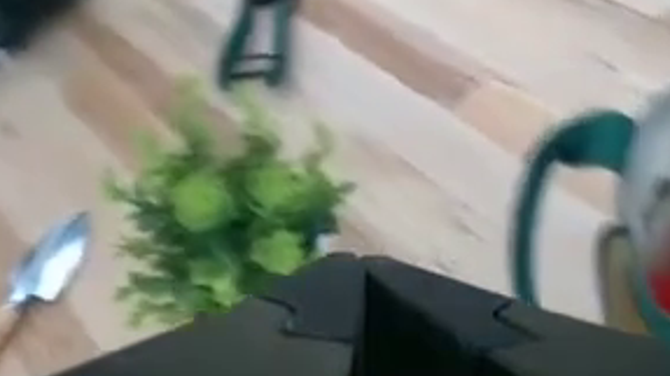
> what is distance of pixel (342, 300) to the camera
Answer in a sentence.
In this image, the depth of pixel (342, 300) is roughly 8.2cm.
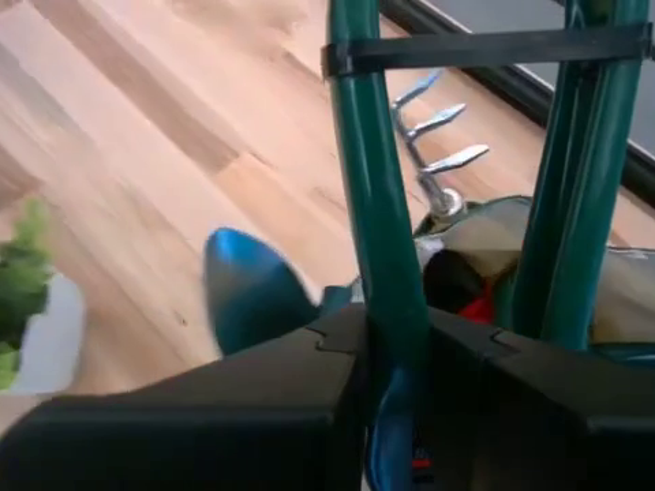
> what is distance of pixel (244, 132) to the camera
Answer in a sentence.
In this image, the depth of pixel (244, 132) is roughly 36.1cm.
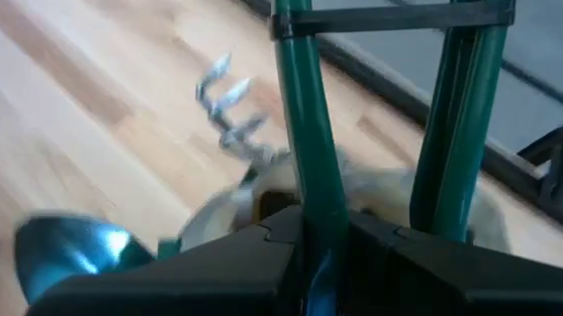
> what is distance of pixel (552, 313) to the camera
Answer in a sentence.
In this image, the depth of pixel (552, 313) is roughly 3.7cm.
